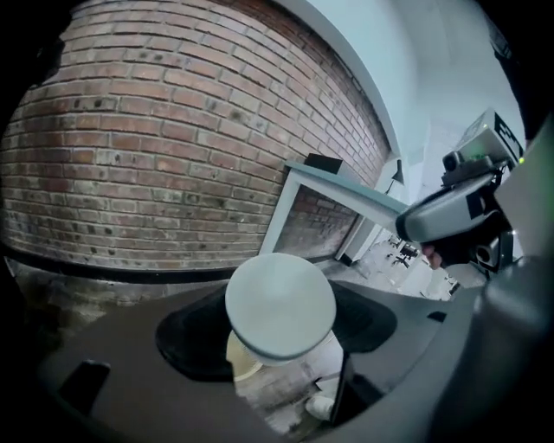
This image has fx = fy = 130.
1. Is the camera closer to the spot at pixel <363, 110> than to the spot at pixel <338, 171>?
Nope.
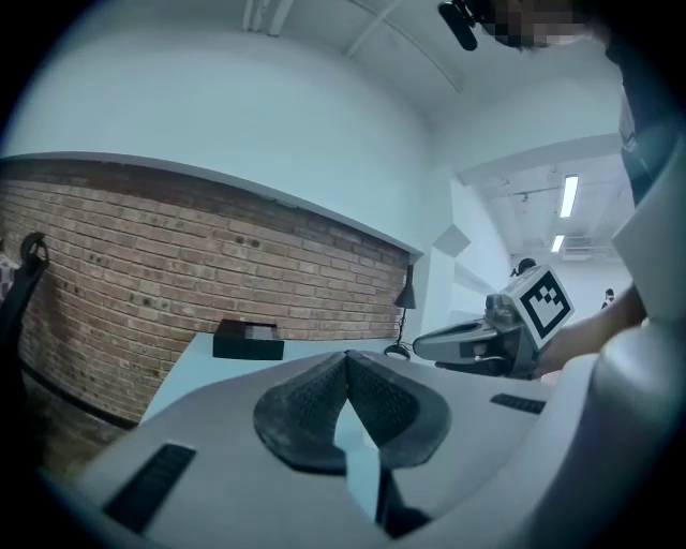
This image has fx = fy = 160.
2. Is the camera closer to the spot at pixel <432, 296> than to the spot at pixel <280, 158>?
Nope.
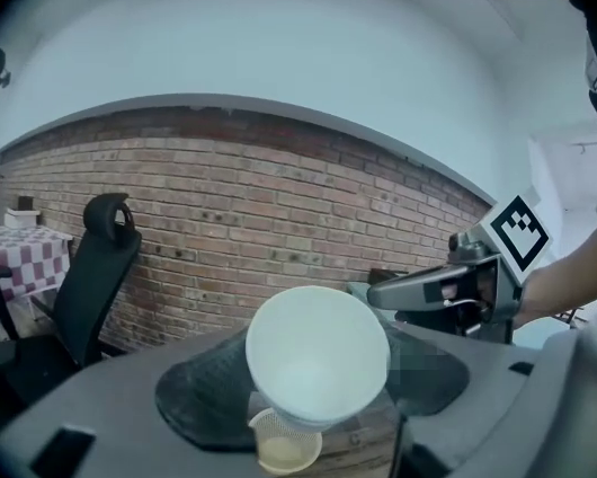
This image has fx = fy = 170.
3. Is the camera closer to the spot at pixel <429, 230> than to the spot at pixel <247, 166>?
Nope.
